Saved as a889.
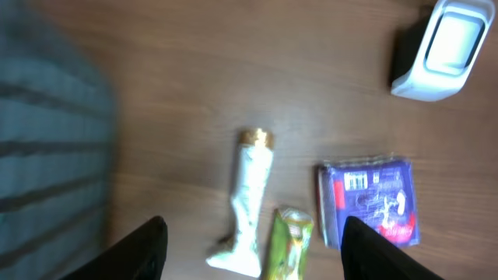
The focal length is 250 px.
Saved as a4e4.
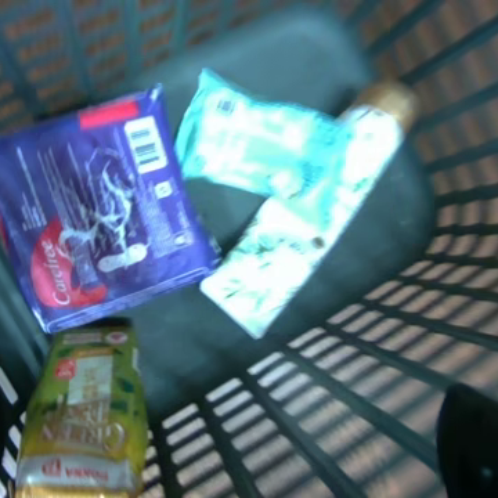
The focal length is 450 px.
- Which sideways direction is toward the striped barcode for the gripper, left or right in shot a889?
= right
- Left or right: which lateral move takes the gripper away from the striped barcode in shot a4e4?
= right
